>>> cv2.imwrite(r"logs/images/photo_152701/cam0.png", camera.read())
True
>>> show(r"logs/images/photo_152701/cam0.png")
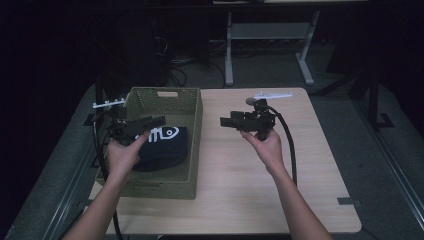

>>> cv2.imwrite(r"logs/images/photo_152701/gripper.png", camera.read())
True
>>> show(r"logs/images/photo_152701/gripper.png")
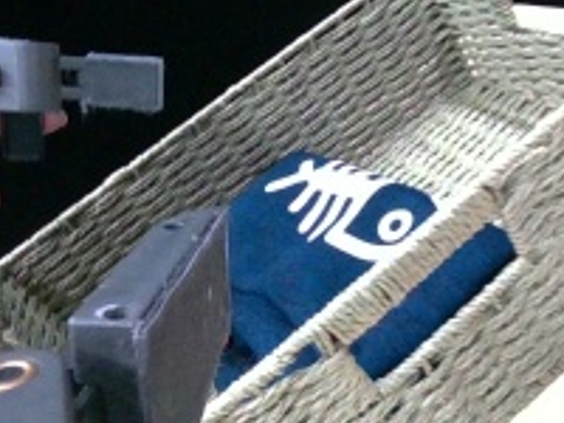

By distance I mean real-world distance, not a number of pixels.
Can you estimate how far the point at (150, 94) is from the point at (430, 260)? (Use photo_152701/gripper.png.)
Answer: Around 5.9 in.
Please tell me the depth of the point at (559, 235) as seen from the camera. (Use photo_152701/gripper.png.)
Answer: Around 9.8 in.
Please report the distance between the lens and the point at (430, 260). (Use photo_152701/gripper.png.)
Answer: Around 9.0 in.
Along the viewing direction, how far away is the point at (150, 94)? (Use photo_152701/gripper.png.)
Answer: Around 11.5 in.
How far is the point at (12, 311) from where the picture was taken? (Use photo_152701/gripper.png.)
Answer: Around 15.5 in.
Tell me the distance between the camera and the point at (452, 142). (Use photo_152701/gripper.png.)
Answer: Around 18.1 in.
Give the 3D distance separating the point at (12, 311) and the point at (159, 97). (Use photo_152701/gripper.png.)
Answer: Around 7.4 in.
